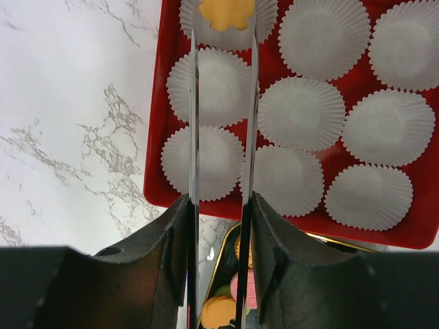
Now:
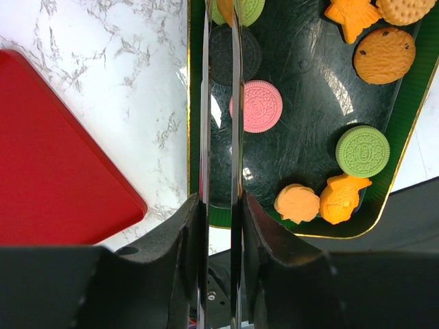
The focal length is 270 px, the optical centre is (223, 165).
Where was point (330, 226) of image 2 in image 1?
out of view
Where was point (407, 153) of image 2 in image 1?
out of view
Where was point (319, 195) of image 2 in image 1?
out of view
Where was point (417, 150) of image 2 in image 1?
out of view
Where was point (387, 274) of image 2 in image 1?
on the gripper
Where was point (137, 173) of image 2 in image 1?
out of view
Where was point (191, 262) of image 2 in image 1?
on the gripper
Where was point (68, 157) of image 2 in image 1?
out of view
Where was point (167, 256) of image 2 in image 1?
on the gripper
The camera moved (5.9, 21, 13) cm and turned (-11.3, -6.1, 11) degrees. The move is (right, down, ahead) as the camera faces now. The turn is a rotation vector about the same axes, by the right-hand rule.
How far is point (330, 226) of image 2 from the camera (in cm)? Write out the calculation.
Match in image 1: out of view, so can't triangulate
Depth by eye ≈ 26.8 cm
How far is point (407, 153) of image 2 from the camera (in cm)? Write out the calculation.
Match in image 1: out of view, so can't triangulate
Depth by eye ≈ 24.5 cm
